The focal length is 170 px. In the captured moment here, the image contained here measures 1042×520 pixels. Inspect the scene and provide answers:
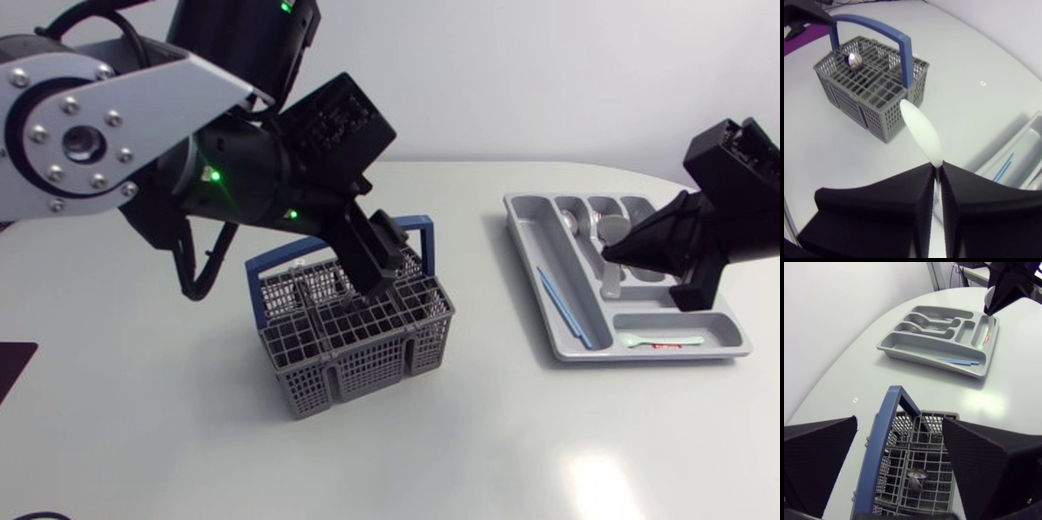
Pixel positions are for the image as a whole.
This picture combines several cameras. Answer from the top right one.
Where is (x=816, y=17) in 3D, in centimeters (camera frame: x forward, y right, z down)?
(14.6, -12.1, -12.6)

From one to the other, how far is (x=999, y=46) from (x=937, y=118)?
506 millimetres

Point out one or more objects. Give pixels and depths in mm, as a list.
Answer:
- white spoon [922,134]: 96 mm

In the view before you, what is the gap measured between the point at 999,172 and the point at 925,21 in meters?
0.701

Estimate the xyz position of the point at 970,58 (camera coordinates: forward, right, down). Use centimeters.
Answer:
(52.9, 19.3, -24.3)

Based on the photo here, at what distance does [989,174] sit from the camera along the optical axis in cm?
32.4

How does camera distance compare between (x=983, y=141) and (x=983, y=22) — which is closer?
(x=983, y=141)

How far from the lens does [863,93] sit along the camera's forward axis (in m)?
0.275

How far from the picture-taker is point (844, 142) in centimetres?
35.9

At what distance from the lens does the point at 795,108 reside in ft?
1.323

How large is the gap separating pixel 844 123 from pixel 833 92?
85mm

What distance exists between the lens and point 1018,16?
1.488 ft

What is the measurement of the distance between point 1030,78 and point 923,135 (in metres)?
0.623

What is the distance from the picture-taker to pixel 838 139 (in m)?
0.363

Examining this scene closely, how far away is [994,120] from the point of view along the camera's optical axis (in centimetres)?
40.0

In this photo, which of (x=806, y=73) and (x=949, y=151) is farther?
(x=806, y=73)

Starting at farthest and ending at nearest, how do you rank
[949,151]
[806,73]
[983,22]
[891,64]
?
[983,22] > [806,73] > [949,151] > [891,64]

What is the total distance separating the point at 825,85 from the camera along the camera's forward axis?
33.2 cm
